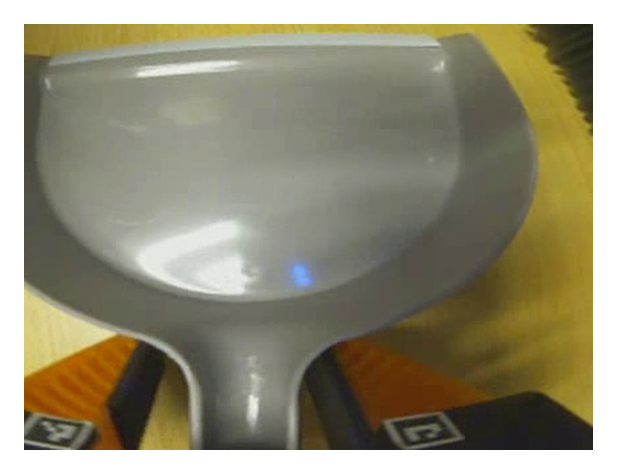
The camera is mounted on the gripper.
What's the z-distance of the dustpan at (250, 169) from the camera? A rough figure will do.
15 cm

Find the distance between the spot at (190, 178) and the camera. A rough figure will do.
15 cm

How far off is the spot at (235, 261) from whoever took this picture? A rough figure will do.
14 cm

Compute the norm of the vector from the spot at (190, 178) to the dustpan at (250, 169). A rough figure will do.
2 cm

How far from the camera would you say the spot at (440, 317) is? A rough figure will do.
15 cm

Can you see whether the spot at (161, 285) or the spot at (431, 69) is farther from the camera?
The spot at (431, 69)

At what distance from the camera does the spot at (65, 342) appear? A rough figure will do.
13 cm

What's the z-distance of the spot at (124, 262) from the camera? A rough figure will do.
13 cm

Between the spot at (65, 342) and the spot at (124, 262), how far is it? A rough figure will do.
4 cm

